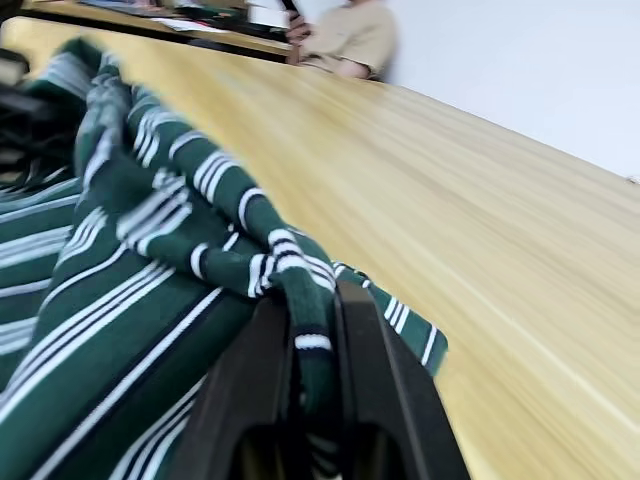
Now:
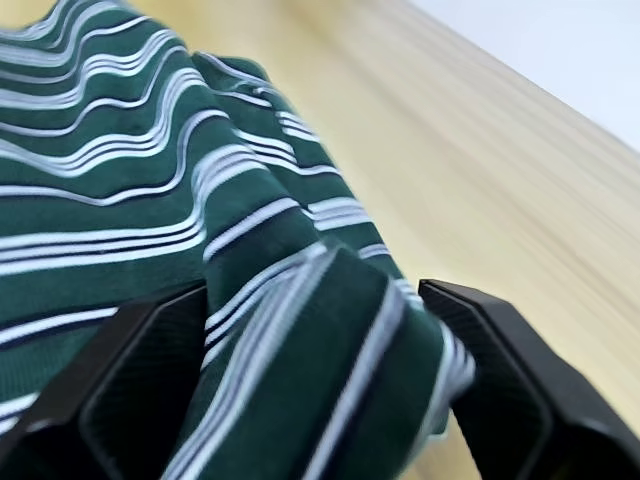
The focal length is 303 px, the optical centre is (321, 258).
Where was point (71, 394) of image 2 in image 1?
on the gripper
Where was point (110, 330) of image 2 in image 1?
on the gripper
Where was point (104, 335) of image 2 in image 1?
on the gripper
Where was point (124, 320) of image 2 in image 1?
on the gripper
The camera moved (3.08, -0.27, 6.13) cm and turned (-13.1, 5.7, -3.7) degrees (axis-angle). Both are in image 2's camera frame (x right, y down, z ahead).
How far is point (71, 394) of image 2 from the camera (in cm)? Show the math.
In image 1: it moves with the camera, so can't triangulate
Estimated depth: about 5.2 cm
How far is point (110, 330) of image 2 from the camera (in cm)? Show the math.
In image 1: it moves with the camera, so can't triangulate
Estimated depth: about 6.5 cm
